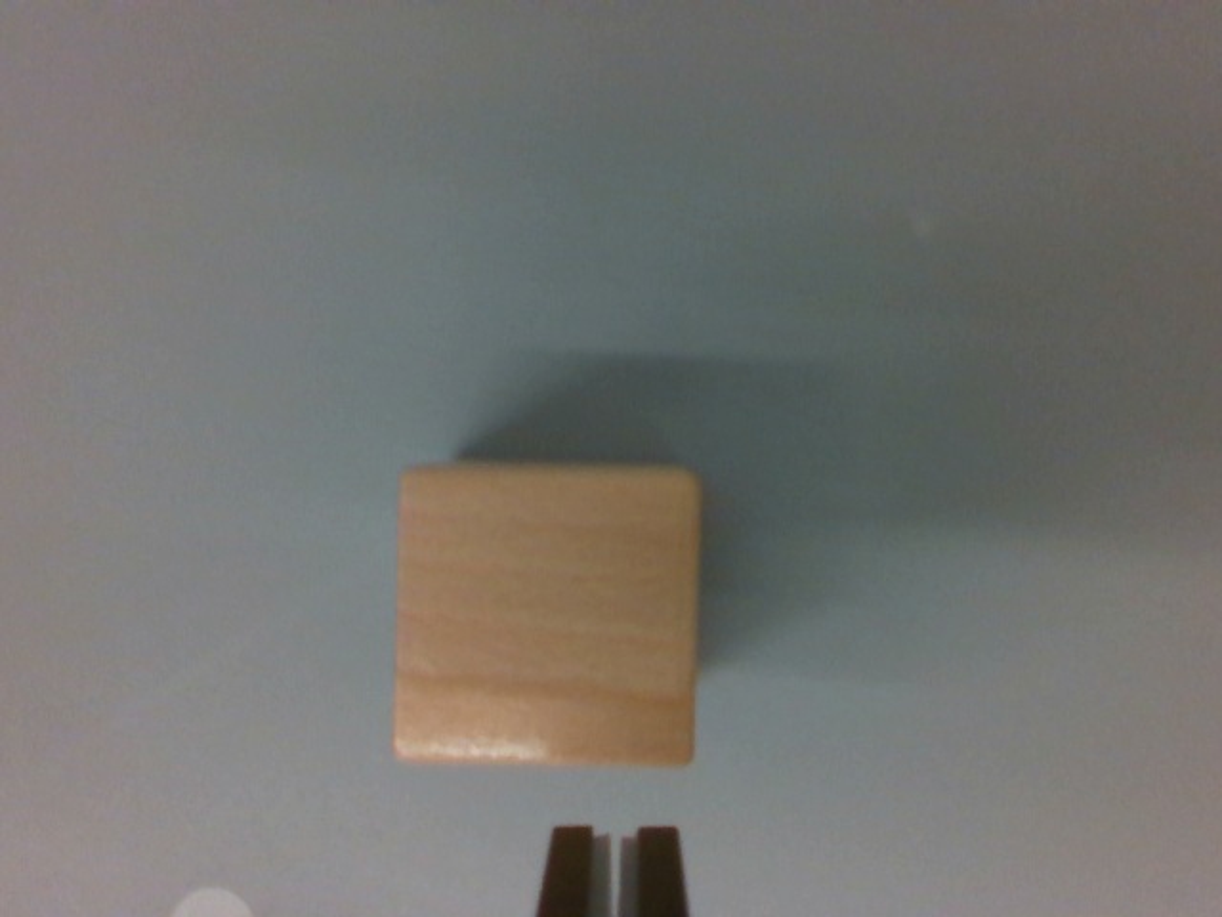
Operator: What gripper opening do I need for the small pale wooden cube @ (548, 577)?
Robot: 4.4 cm
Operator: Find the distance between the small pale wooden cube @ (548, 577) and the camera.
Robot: 17.1 cm
